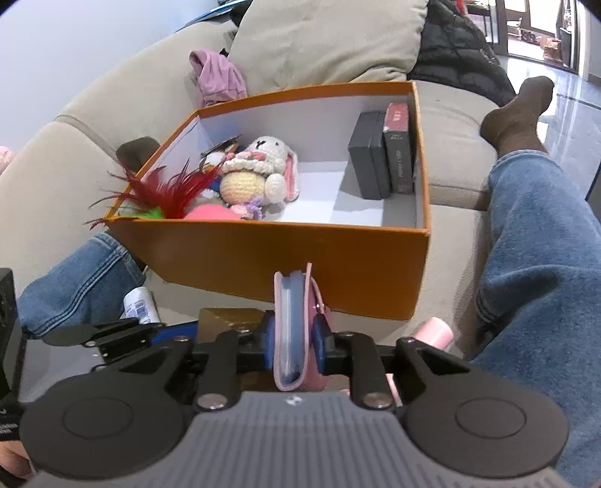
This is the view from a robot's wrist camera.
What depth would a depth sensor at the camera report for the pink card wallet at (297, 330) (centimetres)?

12.5 centimetres

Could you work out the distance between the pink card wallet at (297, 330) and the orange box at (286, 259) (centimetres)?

7.6 centimetres

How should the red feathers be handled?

Handle them gently, without squeezing hard, so the thin strands don't bend or break.

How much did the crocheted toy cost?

The photo can't show what the crocheted toy cost.

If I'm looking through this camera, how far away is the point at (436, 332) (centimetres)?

18.8 centimetres

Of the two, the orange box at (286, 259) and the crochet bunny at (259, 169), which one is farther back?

The crochet bunny

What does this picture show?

A dark gripper holds a pink item in front of an open box of toys and small boxes, on a beige sofa where someone in jeans is sitting.

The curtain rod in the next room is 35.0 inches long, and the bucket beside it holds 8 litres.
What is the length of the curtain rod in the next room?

The curtain rod is 35.0 inches long.

